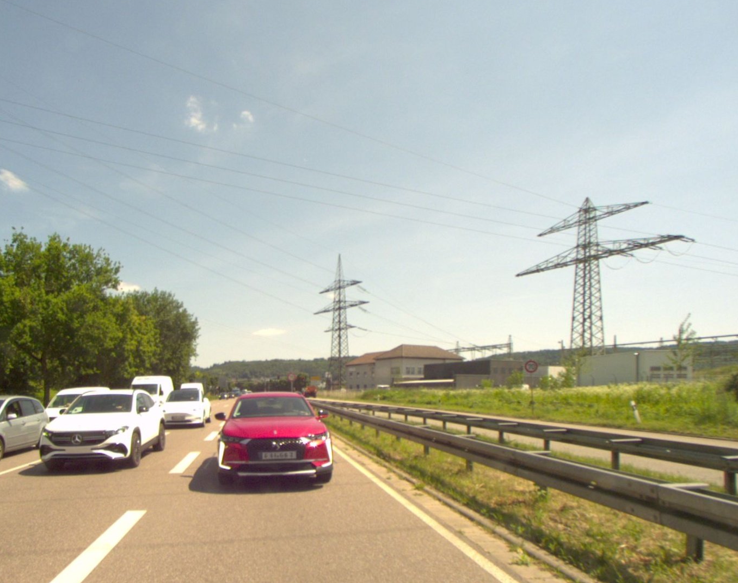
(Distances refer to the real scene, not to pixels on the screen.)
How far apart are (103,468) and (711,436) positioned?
788 inches

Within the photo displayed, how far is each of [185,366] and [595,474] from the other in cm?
7068

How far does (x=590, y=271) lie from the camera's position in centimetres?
6657

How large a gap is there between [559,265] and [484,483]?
220 feet

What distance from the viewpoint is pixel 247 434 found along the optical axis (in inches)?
281

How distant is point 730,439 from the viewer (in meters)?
18.9

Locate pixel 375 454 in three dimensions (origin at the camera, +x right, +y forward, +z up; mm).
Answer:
(106, 10705, -3540)

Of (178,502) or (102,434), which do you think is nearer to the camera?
(178,502)

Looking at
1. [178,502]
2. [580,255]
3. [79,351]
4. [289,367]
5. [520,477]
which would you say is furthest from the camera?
[580,255]

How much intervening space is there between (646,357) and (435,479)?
38.8 metres

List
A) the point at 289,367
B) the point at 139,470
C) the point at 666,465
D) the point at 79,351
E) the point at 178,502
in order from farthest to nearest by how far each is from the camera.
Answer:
the point at 289,367, the point at 79,351, the point at 139,470, the point at 666,465, the point at 178,502

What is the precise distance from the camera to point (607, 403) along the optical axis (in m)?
32.9

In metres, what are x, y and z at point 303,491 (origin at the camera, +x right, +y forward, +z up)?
(-1.04, 7.42, -3.13)

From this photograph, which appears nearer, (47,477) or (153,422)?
(47,477)

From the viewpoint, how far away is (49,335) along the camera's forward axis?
23191 millimetres

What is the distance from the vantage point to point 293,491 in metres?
7.44

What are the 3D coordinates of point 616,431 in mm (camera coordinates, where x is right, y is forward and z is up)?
(9870, 22649, -5986)

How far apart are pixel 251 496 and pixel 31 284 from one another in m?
22.4

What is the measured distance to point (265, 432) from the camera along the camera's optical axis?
288 inches

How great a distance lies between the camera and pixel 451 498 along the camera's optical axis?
6.75 m

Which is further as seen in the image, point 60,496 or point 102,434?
point 102,434

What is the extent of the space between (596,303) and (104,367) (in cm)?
5641

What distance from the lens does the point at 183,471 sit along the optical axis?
358 inches
